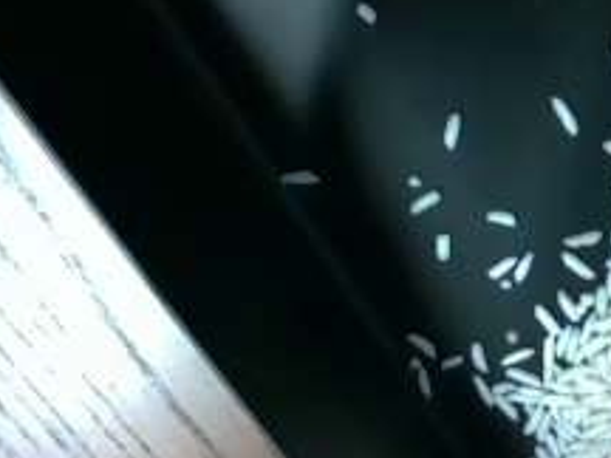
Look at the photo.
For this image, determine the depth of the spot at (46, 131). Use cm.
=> 12.1
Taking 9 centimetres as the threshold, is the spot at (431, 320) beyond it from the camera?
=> yes
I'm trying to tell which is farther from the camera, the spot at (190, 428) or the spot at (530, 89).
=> spot at (190, 428)
